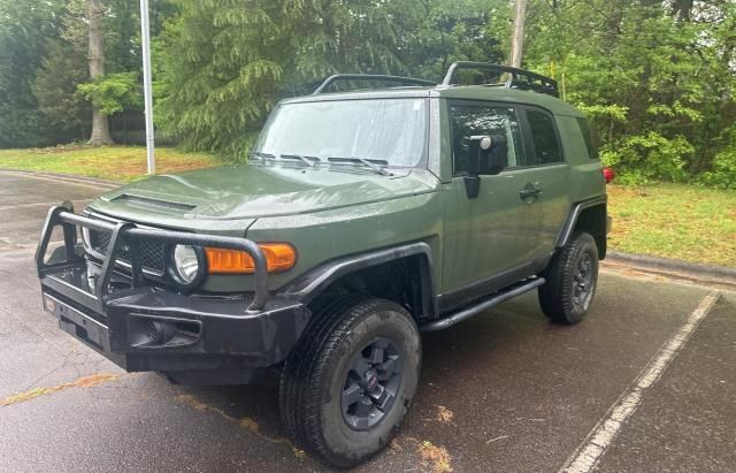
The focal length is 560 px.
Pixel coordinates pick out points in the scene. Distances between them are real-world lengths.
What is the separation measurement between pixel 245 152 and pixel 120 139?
48.6ft

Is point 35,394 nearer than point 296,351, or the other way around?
point 296,351

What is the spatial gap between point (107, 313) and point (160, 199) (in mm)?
679

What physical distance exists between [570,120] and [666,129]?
27.8 feet

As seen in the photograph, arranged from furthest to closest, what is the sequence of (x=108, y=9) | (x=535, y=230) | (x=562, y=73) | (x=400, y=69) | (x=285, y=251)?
(x=108, y=9), (x=400, y=69), (x=562, y=73), (x=535, y=230), (x=285, y=251)

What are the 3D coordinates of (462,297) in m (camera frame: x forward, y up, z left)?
(3.49, -0.38, -0.59)

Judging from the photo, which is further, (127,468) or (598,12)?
(598,12)

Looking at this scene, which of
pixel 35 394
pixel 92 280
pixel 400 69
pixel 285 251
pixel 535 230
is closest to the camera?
pixel 285 251

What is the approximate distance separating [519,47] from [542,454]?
979 cm

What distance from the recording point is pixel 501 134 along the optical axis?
387 centimetres

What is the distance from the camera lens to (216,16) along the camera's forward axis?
13984 millimetres

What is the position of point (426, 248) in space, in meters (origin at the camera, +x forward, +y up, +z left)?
(3.00, -0.06, -0.31)

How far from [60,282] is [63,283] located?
1.5 inches

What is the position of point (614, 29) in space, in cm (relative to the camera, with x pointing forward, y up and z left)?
(1293, 479, -571)

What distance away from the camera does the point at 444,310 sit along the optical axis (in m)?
3.36

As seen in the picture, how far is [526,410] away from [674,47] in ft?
35.6

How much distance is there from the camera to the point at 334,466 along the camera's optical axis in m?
2.69

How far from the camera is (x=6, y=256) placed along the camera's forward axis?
6.89 m

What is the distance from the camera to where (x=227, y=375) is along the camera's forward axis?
2.52m

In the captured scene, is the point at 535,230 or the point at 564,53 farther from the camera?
the point at 564,53

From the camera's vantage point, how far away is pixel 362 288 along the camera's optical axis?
311cm

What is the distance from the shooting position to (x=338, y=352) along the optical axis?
2.58 metres

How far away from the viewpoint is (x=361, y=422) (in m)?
2.80
